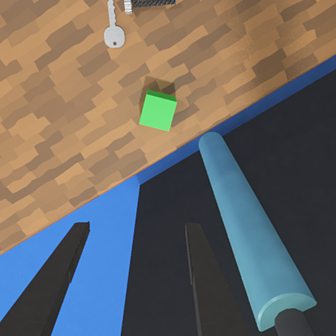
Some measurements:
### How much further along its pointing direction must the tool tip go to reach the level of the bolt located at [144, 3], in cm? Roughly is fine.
Roughly 28 cm.

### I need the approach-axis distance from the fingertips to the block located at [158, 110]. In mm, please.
Roughly 259 mm.

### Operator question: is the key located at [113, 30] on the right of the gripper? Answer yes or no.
No.

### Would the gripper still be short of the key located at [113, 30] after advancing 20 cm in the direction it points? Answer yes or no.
Yes.

